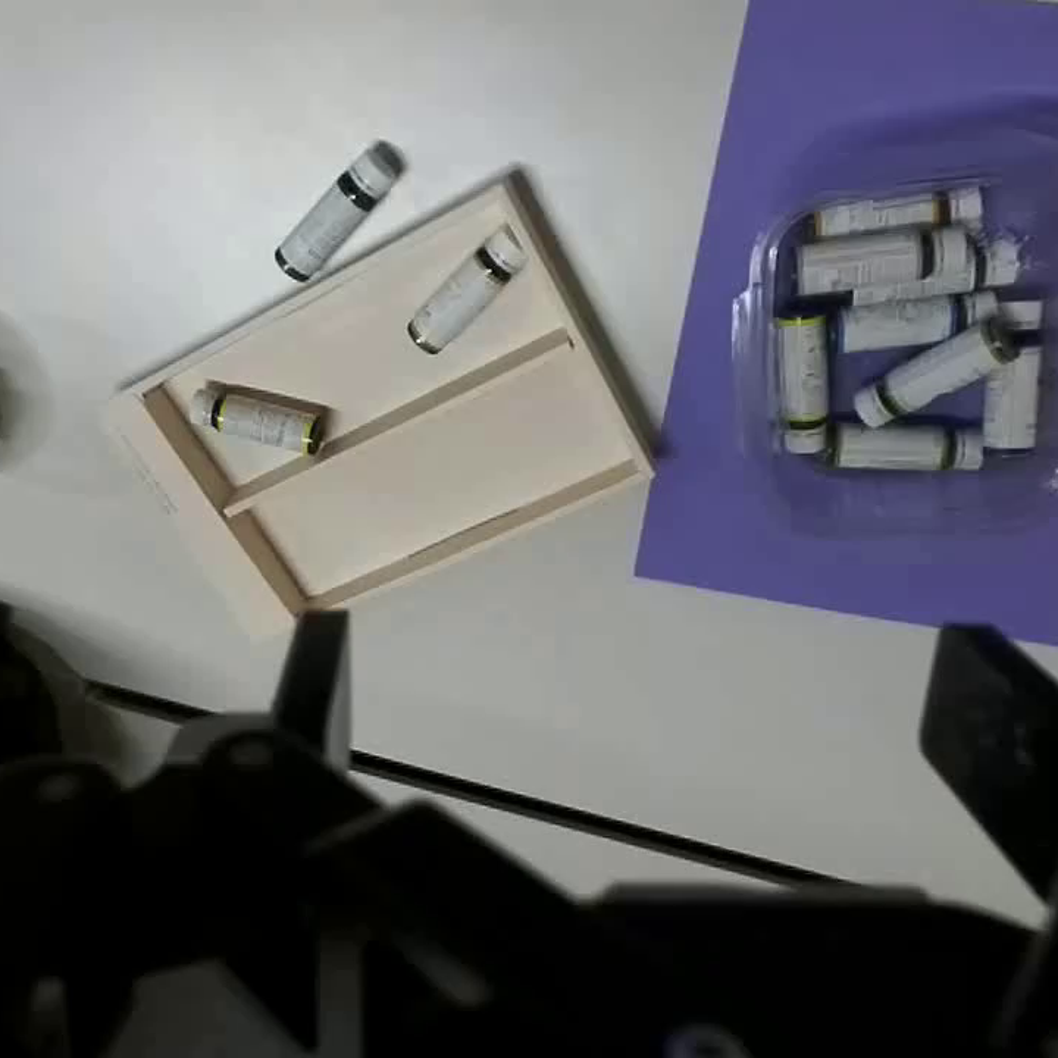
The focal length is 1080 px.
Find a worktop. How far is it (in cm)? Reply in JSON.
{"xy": [85, 147], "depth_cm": 60.2}
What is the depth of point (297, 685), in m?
0.133
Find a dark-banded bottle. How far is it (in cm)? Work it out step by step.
Pixel: (460, 299)
Edges: (416, 345), (518, 240)
Apparent span = sqrt((518 - 416)**2 + (345 - 240)**2) = 146 px
Physical span ~ 7.8 cm
Depth = focal length * physical span / apparent span = 1080 * 7.8 / 146 = 57.7 cm
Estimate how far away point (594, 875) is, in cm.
78.2
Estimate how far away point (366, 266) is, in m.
0.586
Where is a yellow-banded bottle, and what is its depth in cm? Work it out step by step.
Pixel: (269, 420)
Edges: (192, 402), (321, 436)
Apparent span = sqrt((321 - 192)**2 + (436 - 402)**2) = 133 px
Physical span ~ 8.1 cm
Depth = focal length * physical span / apparent span = 1080 * 8.1 / 133 = 65.8 cm
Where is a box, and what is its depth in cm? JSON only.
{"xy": [438, 492], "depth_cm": 65.6}
